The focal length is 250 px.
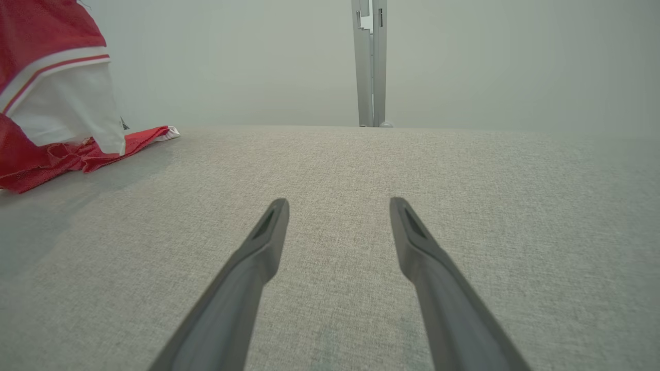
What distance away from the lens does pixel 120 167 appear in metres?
0.356

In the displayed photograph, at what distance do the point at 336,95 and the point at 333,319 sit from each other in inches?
24.16

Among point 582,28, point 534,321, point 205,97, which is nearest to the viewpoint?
point 534,321

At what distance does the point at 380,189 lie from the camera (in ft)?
0.796

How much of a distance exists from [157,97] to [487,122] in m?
1.035

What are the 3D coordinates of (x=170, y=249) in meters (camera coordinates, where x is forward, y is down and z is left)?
(0.213, 0.056, 0.134)

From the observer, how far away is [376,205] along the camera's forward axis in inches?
8.80

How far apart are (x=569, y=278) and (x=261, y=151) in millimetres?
320

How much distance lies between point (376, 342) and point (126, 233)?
24.5 cm

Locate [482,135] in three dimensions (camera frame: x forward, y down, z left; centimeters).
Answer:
(33.1, -6.3, -20.1)

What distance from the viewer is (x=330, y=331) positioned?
147 millimetres

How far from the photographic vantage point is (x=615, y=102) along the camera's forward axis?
497 millimetres

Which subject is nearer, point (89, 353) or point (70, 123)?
point (89, 353)

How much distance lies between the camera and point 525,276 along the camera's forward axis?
159 millimetres

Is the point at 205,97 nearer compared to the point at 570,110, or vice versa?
the point at 570,110

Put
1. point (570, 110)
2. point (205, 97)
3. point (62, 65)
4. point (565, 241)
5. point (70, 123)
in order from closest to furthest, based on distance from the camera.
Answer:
point (565, 241)
point (62, 65)
point (70, 123)
point (570, 110)
point (205, 97)

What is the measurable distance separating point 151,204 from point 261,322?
19.7cm

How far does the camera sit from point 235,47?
0.686 meters

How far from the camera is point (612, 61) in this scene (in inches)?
18.17

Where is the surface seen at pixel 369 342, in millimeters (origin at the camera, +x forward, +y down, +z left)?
(141, 89, -22)

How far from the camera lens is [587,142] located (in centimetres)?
28.7

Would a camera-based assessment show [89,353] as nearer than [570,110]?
Yes

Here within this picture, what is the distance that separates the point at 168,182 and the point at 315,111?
1.616 feet
